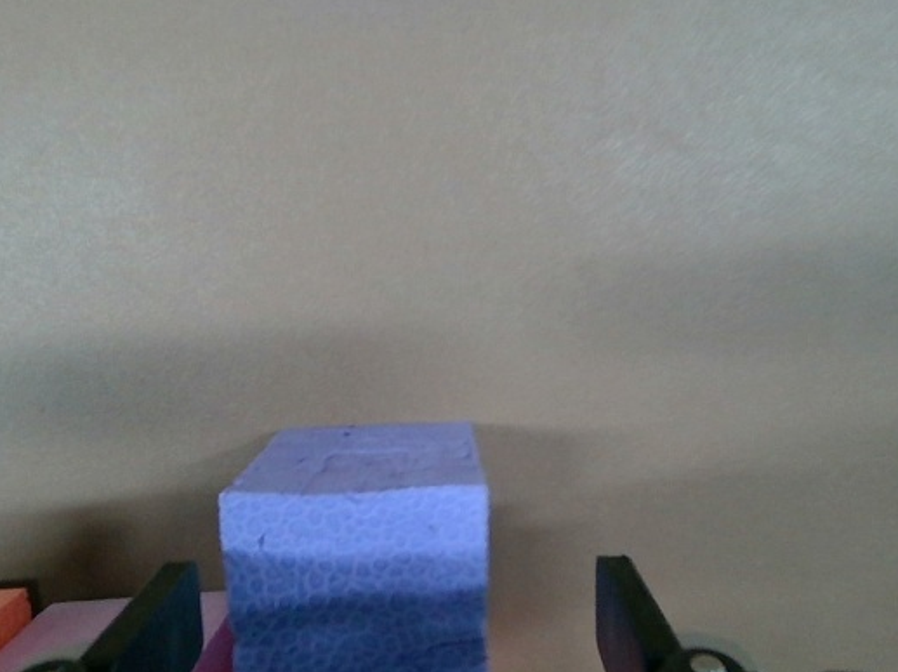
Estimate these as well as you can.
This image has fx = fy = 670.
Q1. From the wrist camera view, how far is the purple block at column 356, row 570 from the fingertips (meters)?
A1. 0.023 meters

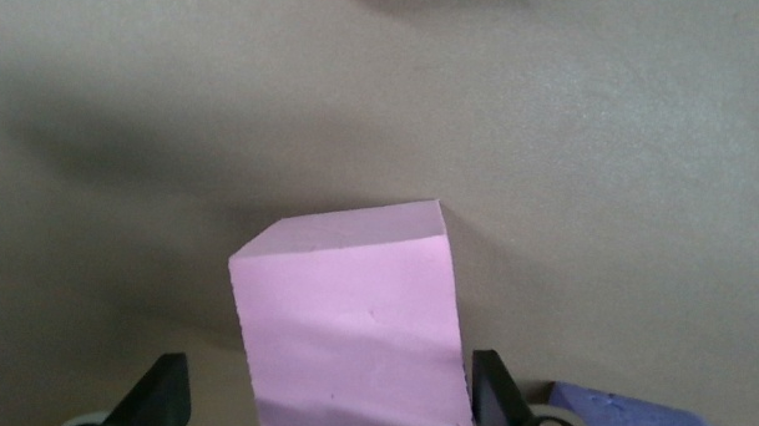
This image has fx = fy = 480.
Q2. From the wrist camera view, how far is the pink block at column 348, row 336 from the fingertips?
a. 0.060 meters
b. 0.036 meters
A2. b.

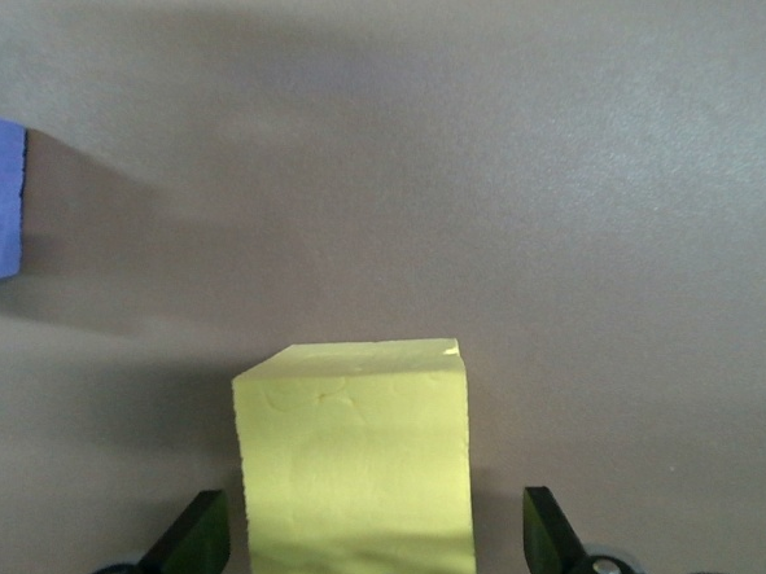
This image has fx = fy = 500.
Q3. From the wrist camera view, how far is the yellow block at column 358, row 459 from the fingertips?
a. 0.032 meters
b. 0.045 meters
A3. b.

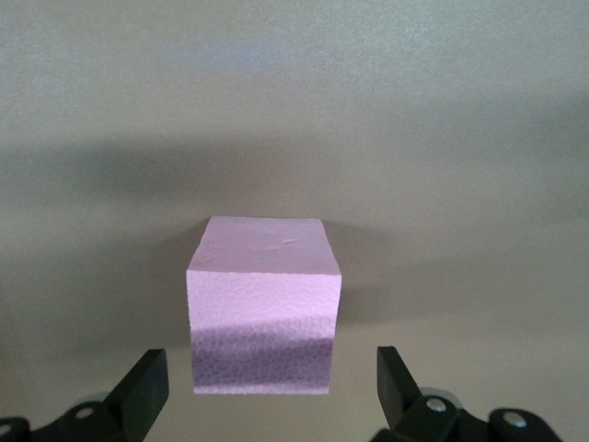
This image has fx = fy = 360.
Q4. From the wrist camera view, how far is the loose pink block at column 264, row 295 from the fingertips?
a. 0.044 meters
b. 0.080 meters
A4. a.

